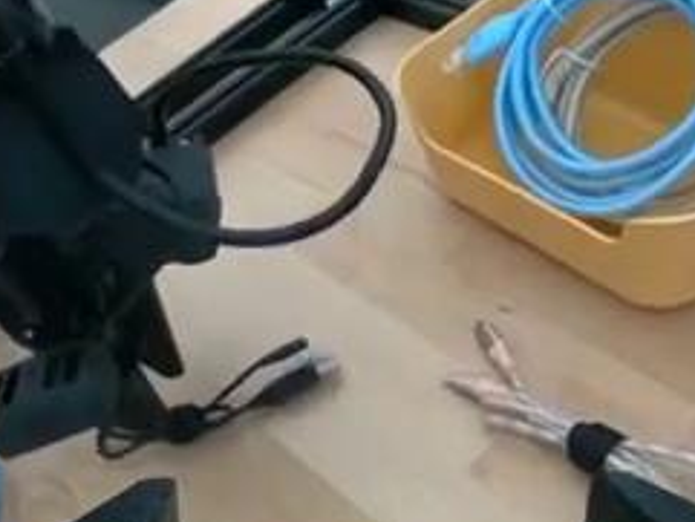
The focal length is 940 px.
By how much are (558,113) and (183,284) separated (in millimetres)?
237

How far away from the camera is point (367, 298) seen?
52.5cm

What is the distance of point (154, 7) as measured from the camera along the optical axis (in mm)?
2554

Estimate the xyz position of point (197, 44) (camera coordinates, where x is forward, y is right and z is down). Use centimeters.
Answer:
(73.8, -11.8, -16.6)

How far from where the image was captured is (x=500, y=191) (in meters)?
0.493

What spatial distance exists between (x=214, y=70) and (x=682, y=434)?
0.412m

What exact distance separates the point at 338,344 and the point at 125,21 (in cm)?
219.6

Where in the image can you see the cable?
(226, 393)

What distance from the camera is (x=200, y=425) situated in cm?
47.7

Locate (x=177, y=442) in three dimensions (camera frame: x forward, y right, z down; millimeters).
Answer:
(481, -90, 96)

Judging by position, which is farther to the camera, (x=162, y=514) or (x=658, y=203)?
(x=658, y=203)

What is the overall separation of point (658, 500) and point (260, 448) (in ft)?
1.269

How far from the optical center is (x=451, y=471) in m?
0.436

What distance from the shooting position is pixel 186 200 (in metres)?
0.365

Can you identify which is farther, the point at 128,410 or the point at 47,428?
the point at 128,410

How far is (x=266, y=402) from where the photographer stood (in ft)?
1.585

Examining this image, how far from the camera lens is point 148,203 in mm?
331

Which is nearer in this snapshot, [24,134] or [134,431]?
[24,134]
